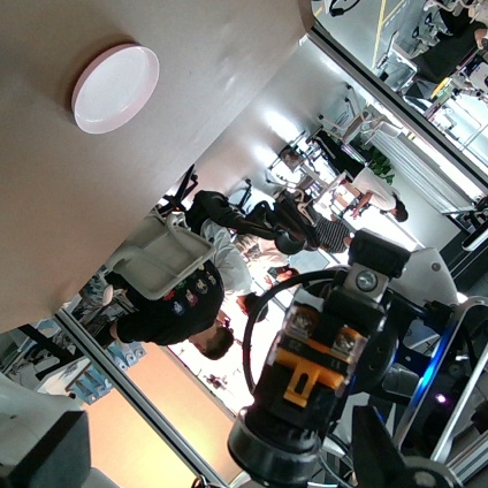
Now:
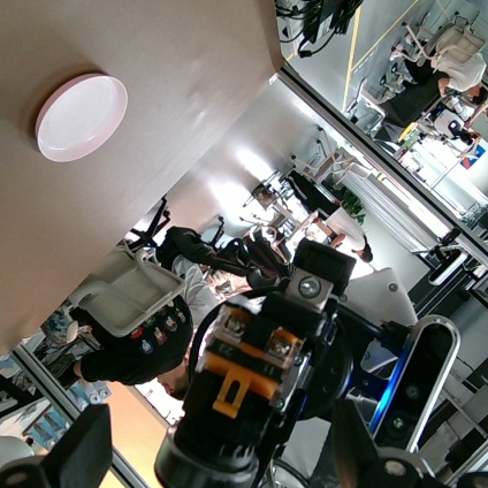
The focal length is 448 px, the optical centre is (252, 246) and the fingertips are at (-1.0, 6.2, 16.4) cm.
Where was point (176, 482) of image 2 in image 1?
[248, 459]
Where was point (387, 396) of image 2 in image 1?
[429, 374]
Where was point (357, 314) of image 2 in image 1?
[402, 296]
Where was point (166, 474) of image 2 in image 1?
[239, 452]
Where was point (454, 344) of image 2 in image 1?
out of view
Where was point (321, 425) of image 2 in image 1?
[365, 396]
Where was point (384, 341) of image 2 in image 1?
[428, 320]
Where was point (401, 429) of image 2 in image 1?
[442, 404]
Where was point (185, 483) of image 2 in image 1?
[257, 461]
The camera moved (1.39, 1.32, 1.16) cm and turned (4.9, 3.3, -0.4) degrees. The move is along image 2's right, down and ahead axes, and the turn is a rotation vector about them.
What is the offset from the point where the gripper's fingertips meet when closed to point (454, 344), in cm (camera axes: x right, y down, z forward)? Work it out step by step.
Same point in image 1: out of view, so can't triangulate
Depth by eye ≈ 25.3 cm
Right of the camera = (x − centre x) × depth / focal length = (454 − 252) × 25.3 / 448 = 11.4 cm
Down from the camera = (y − centre y) × depth / focal length = (344 − 246) × 25.3 / 448 = 5.5 cm
Offset = (right, down, depth) − fingertips = (11.4, 5.5, 25.3) − (-1.0, 6.2, 16.4) = (12.4, -0.7, 8.9) cm
Between the fingers? no
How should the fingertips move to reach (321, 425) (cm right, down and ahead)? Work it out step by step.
Same point in image 1: (365, 396)
Lens distortion: small
Corrected for the turn = (365, 396) rotated by (-4.9, -3.3, 0.4) degrees = (340, 438)
Disparity in x = 340 − 321 = 19 px
Pixels from centre = 340 − 252 = 88 px
Depth = (focal length × move right − pixels from centre × move ahead) / disparity = (448 × 1.39 − 88 × 1.16) / 19 = (622.72 − 102.08) / 19 = 520.64 / 19 = 27.4 cm
Right of the camera = (x − centre x) × depth / focal length = (321 − 252) × 27.4 / 448 = 4.2 cm
Down from the camera = (y − centre y) × depth / focal length = (425 − 246) × 27.4 / 448 = 10.9 cm
Offset = (right, down, depth) − fingertips = (4.2, 10.9, 27.4) − (-1.0, 6.2, 16.4) = (5.2, 4.7, 11.0) cm
Between the fingers? no
